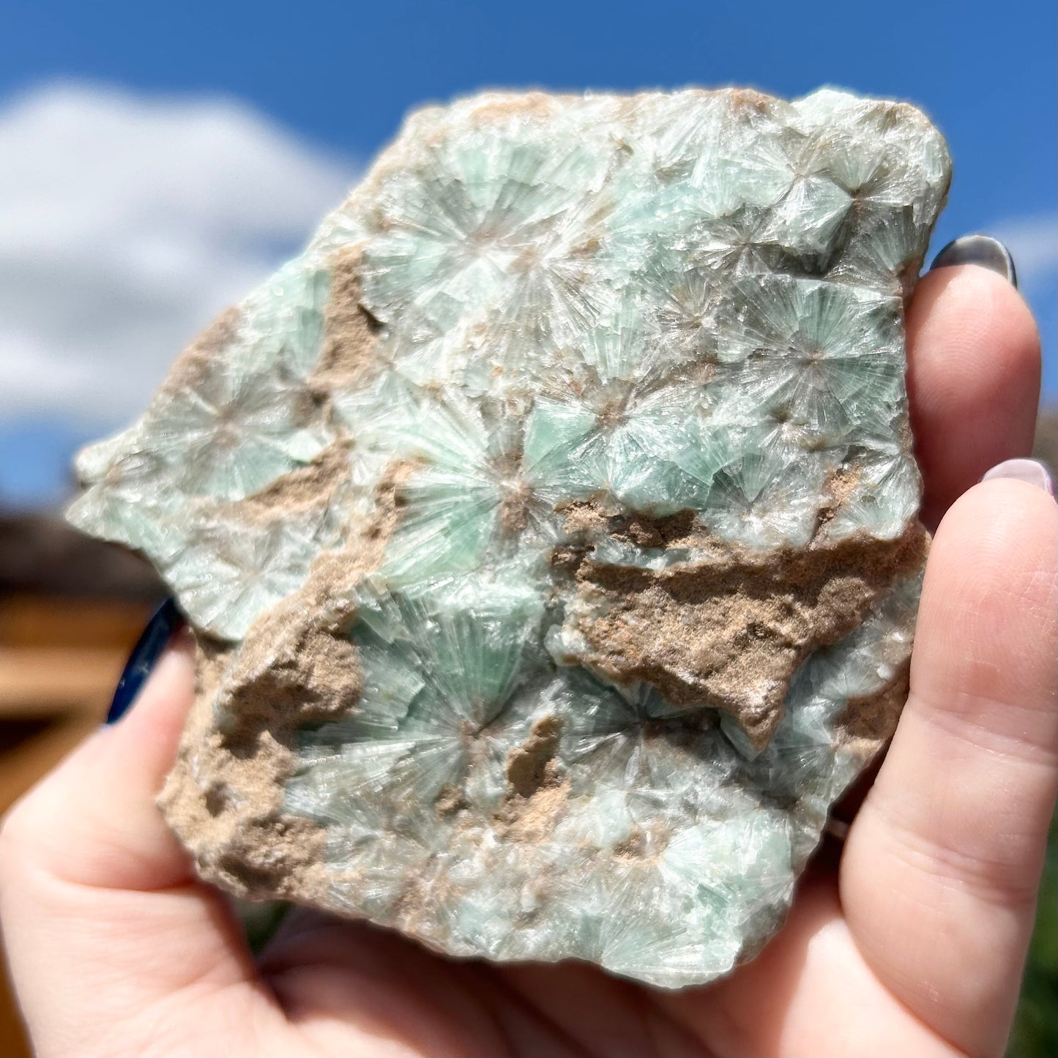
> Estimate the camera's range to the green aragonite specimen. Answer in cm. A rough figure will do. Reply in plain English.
14 centimetres from the camera.
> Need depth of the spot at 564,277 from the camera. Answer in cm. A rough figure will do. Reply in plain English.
Roughly 14 centimetres from the viewpoint.
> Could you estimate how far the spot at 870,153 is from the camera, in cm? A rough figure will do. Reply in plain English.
The depth is 15 centimetres.
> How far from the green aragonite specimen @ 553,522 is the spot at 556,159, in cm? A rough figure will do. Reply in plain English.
Approximately 4 centimetres.
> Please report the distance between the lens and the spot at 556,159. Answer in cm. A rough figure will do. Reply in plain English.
The depth is 15 centimetres.
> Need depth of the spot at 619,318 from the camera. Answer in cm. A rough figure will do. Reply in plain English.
Depth: 14 centimetres.
